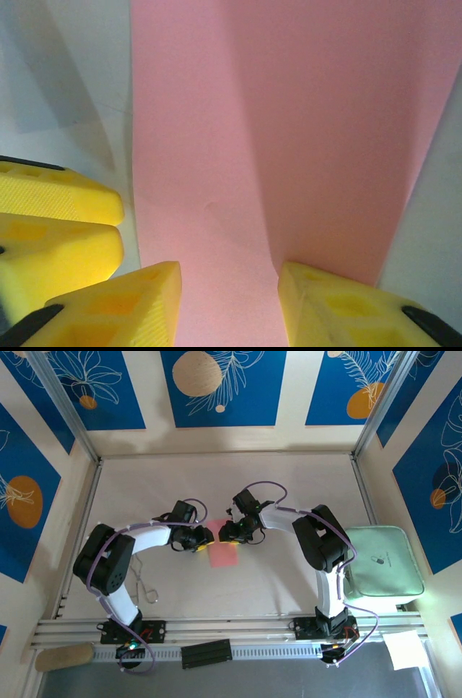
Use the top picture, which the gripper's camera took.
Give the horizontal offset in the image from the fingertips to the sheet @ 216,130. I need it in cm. My estimate is 0.6 cm to the left.
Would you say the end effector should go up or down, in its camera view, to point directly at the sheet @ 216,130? Camera frame says up.
